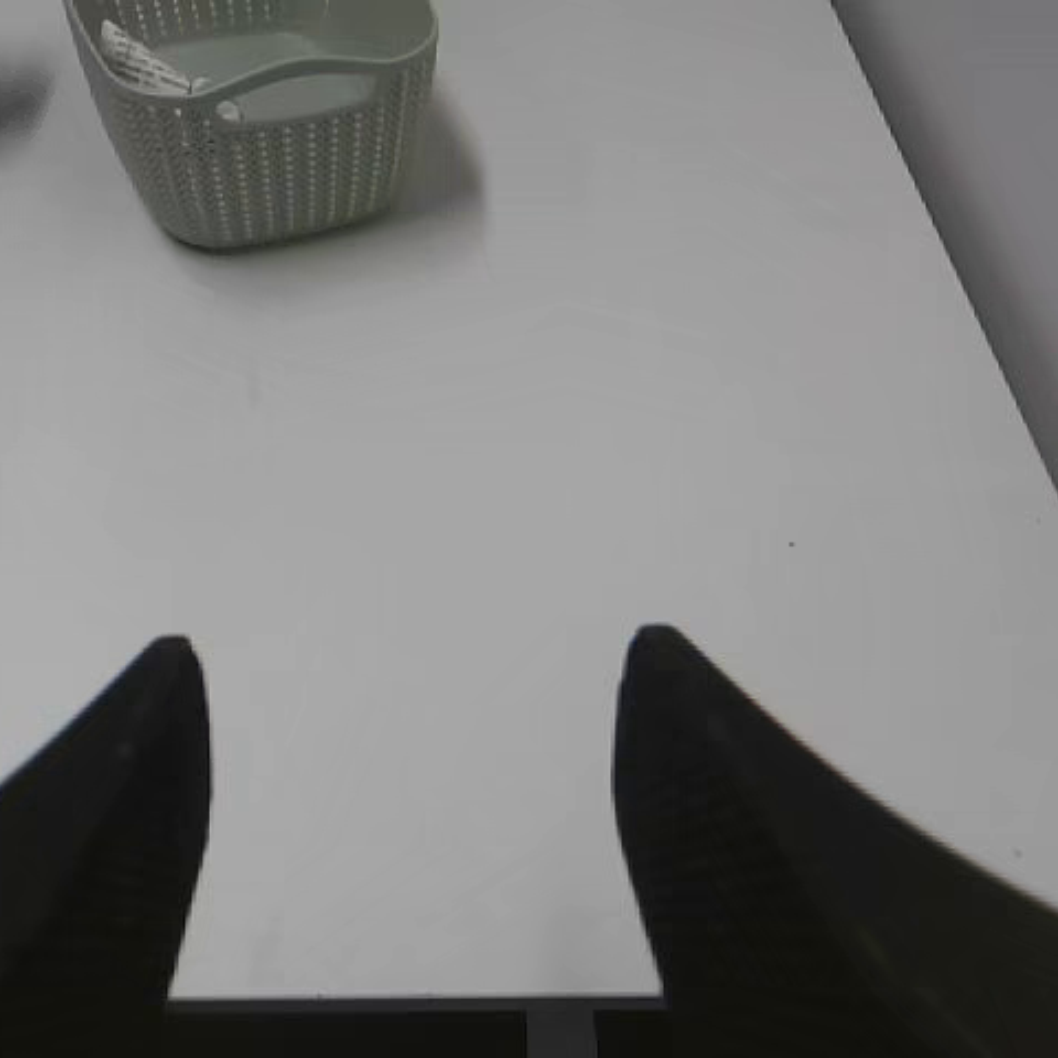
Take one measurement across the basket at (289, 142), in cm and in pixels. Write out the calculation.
Actual size: about 13.3 cm
Edges: (104, 124), (417, 124)
Apparent size = 417 - 104 = 313 px
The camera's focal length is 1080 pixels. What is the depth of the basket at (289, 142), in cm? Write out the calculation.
Depth = focal length * actual size / apparent size = 1080 * 13.3 / 313 = 45.9 cm
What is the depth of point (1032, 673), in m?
0.377
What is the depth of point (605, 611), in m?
0.386
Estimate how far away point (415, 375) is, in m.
0.454
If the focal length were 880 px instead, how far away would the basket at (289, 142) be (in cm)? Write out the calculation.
Depth = focal length * actual size / apparent size = 880 * 13.3 / 313 = 37.4 cm
